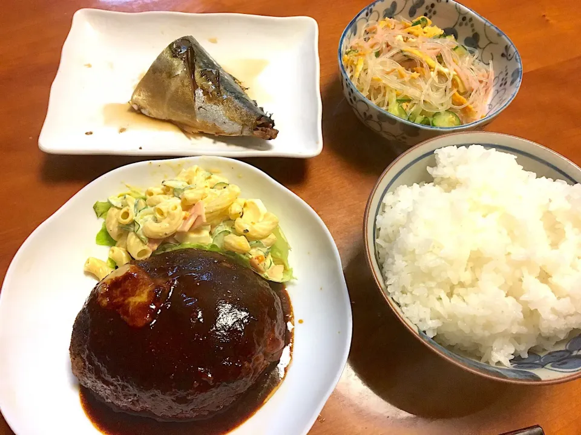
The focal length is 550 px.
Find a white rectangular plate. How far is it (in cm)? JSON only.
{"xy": [133, 52], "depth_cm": 46.1}
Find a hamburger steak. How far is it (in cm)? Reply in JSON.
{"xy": [177, 334], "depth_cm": 29.7}
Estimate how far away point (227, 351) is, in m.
0.299
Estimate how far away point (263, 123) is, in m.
0.399
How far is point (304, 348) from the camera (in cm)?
33.7
